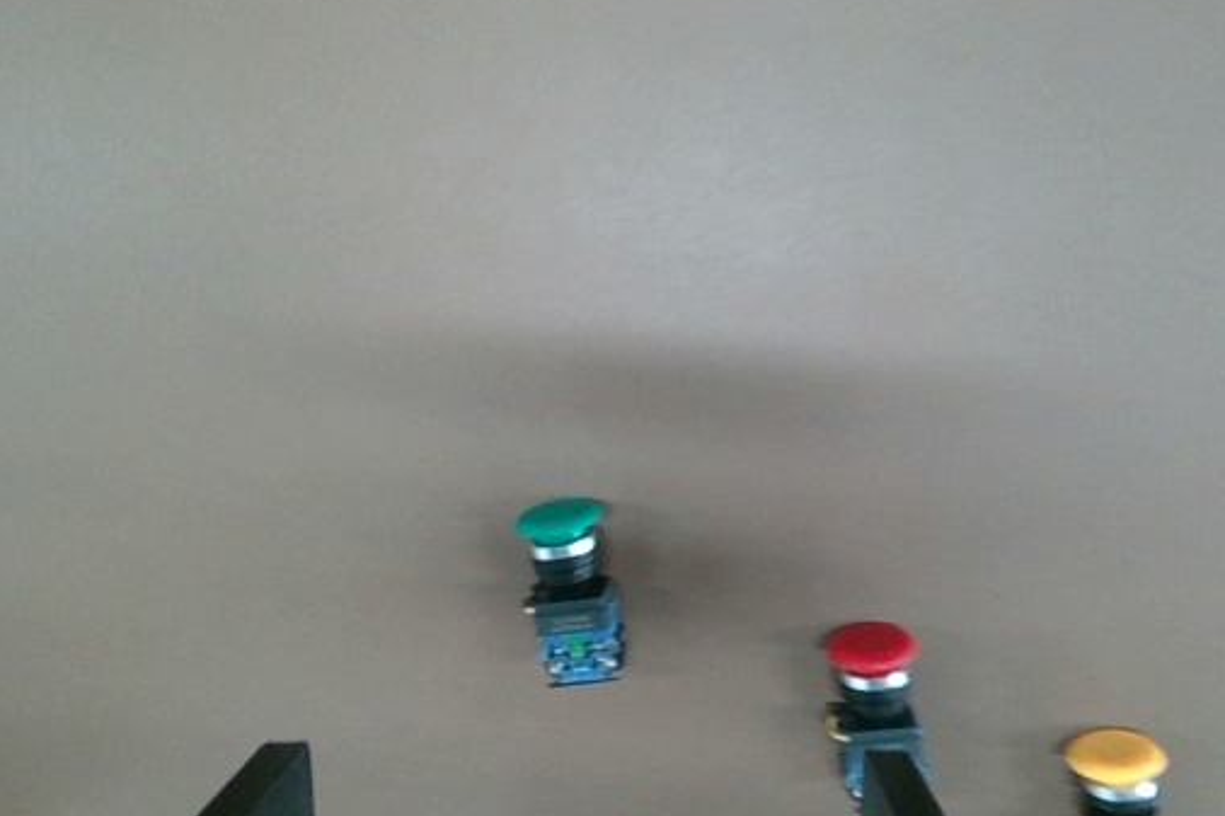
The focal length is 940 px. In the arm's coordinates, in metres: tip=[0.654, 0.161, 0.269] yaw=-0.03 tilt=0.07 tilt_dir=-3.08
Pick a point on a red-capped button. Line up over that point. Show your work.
Red-capped button: pixel (863, 647)
Going straight down, the gripper lands at: (667, 493)
Offset right in the picture ≈ 0.087 m
Offset up in the picture ≈ -0.066 m
Picture right, in the arm's axes = (cos(yaw), sin(yaw)) = (cos(-0.03), sin(-0.03)) = (1.000, -0.030)
Picture up, in the arm's axes = (-sin(yaw), cos(yaw)) = (0.030, 1.000)
Move = offset right * picture right + offset up * picture up = 0.087 * (1.000, -0.030) + (-0.066) * (0.030, 1.000) = (0.085, -0.069) m
Goal = tip + move = (0.654, 0.161) + (0.085, -0.069) = (0.739, 0.092) m
Length of the move = sqrt(0.085^2 + (-0.069)^2) = 0.109 m
Lined up to begin with (within 0.02 m)? 0.109 >= 0.02, so no
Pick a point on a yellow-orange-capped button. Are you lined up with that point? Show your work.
Yellow-orange-capped button: pixel (1112, 756)
Going straight down, the gripper lands at: (667, 493)
Offset right in the picture ≈ 0.198 m
Offset up in the picture ≈ -0.115 m
Picture right, in the arm's axes = (cos(yaw), sin(yaw)) = (cos(-0.03), sin(-0.03)) = (1.000, -0.030)
Picture up, in the arm's axes = (-sin(yaw), cos(yaw)) = (0.030, 1.000)
Move = offset right * picture right + offset up * picture up = 0.198 * (1.000, -0.030) + (-0.115) * (0.030, 1.000) = (0.195, -0.121) m
Goal = tip + move = (0.654, 0.161) + (0.195, -0.121) = (0.849, 0.040) m
Length of the move = sqrt(0.195^2 + (-0.121)^2) = 0.229 m
Lined up (within 0.02 m)? 0.229 >= 0.02, so no
